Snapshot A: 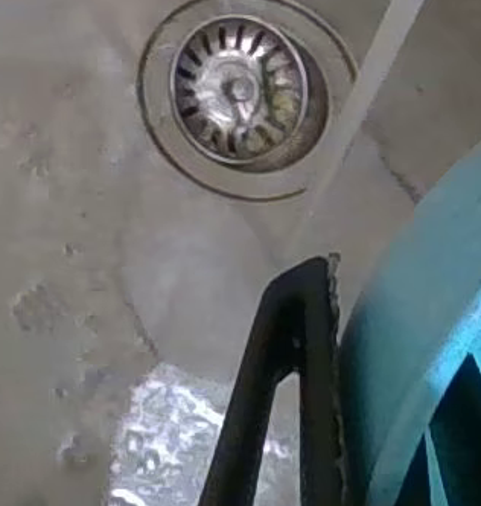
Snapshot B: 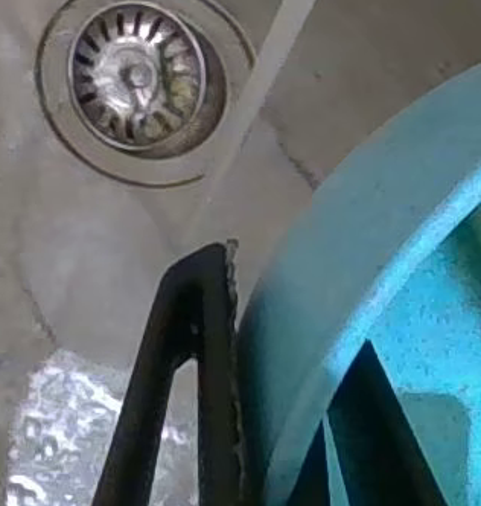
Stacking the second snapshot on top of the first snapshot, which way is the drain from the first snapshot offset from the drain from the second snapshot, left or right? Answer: right
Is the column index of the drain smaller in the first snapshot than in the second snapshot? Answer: no
